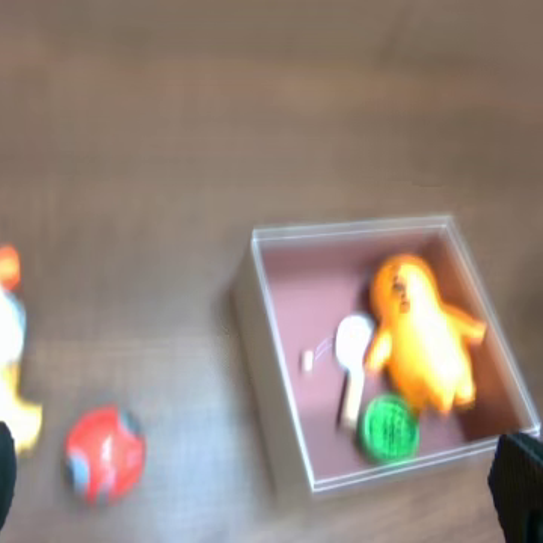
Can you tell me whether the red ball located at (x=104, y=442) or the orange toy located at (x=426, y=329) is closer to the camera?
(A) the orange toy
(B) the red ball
(B)
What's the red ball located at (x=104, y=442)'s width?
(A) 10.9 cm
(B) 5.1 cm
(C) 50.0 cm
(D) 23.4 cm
(B)
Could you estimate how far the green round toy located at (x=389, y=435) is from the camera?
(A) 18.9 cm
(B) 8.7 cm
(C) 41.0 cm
(C)
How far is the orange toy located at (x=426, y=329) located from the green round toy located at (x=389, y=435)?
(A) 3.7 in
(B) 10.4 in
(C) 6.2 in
(A)
